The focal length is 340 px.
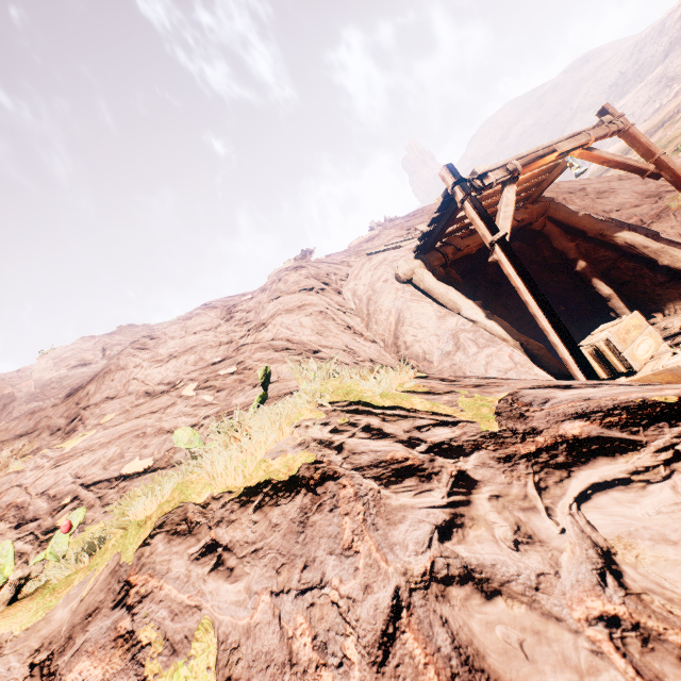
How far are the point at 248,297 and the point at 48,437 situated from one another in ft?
19.5

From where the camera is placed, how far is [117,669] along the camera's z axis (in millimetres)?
984

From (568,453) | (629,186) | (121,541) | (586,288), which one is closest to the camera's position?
(568,453)

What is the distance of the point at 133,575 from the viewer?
1.25m

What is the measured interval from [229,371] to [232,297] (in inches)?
230

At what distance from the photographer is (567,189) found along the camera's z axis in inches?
447

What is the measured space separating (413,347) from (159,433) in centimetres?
464

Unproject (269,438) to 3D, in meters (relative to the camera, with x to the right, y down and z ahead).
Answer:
(-0.34, 0.48, 1.65)

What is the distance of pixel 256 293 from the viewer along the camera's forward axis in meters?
10.0

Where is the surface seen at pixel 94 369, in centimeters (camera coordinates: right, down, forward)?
(-2028, 241, 2803)

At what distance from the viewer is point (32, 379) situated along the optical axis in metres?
27.5

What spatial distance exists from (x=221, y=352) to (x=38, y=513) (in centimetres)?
429

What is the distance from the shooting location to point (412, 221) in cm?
1248

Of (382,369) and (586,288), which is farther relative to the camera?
(586,288)

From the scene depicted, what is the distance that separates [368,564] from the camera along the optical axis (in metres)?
0.98

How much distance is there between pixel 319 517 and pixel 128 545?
0.91 m

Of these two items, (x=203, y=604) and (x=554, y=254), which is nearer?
(x=203, y=604)

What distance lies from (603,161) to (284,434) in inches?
355

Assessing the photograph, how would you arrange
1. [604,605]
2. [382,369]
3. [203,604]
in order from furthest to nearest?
[382,369], [203,604], [604,605]

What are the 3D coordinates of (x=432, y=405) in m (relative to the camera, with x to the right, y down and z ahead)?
(0.47, 0.33, 1.73)

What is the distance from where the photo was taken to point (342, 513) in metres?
1.15

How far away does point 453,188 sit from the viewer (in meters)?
5.90

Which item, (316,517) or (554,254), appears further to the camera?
(554,254)
